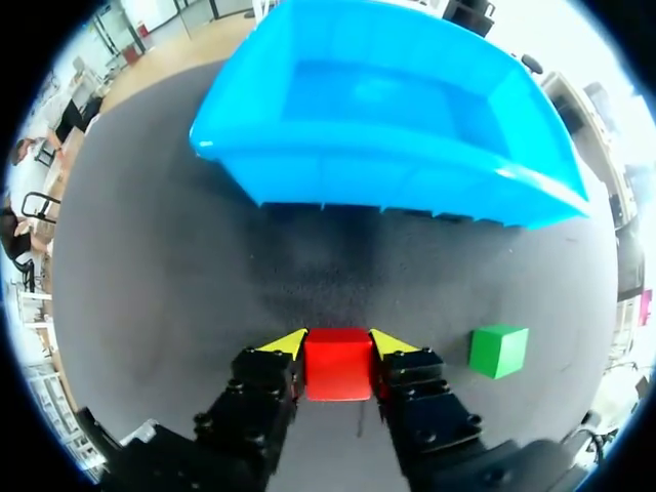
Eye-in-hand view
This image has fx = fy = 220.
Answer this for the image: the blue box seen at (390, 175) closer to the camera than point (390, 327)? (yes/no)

yes

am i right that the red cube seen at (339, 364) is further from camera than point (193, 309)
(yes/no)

no

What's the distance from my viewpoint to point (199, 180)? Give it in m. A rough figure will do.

It's 0.12 meters away.

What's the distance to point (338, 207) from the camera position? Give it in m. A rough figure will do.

0.12 meters or so.

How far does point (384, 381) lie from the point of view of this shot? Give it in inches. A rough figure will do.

Point (384, 381) sits about 3 inches away.

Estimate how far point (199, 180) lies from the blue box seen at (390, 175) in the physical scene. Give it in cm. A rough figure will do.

They're about 13 centimeters apart.

